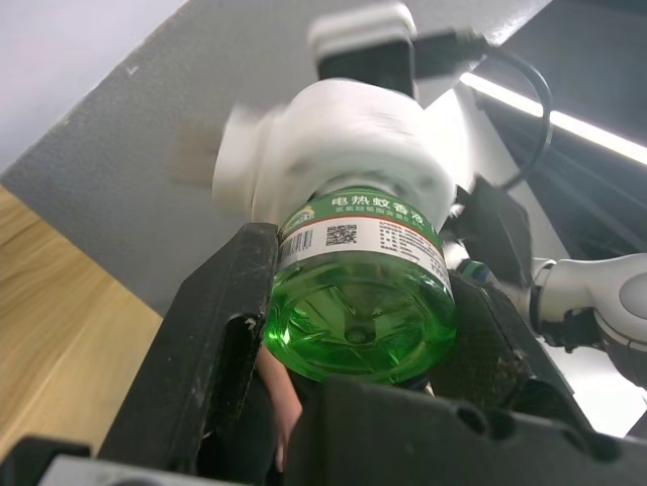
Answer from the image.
From where the picture was taken, the spot at pixel [106, 137] is about 0.56 meters away.
The depth at the spot at pixel [122, 296] is 0.49 meters.
From the lens, the spot at pixel [351, 181] is about 0.11 meters away.
Between the spot at pixel [100, 351] and the spot at pixel [376, 274], the greater distance from the camera belongs to the spot at pixel [100, 351].
Measured in 3D, the distance from the spot at pixel [473, 341] to the spot at pixel [100, 351] is 0.41 meters.
The spot at pixel [106, 137] and the spot at pixel [376, 274] are 0.60 meters apart.
Measured from the camera, the spot at pixel [322, 273] is 0.08 meters away.
The actual distance between the spot at pixel [351, 181] and the spot at pixel [322, 273] is close to 0.04 meters.
